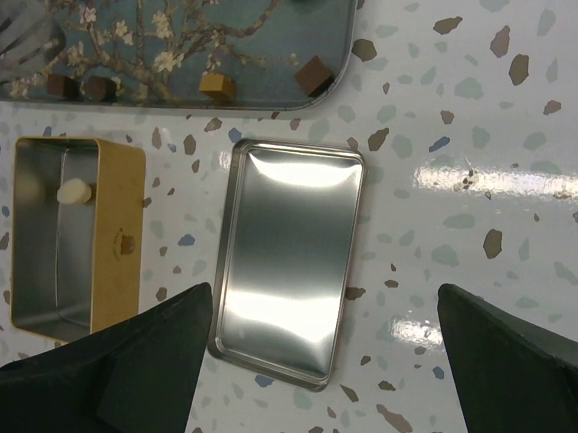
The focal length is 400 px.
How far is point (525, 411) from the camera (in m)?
0.08
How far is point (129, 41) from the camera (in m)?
0.38
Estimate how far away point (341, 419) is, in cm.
31.9
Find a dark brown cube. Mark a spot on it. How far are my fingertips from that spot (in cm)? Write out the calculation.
Where the fingertips would meet: pixel (324, 293), depth ≈ 14.9 cm
Dark brown cube: pixel (314, 77), depth ≈ 29.3 cm
Ahead = object depth - fingertip depth = 29.3 - 14.9 = 14.4 cm
Right of the fingertips ≈ -0.9 cm
Down from the fingertips ≈ -14.4 cm
Distance = sqrt(ahead^2 + right^2 + down^2) = sqrt(14.4^2 + (-0.9)^2 + (-14.4)^2) = 20.4 cm
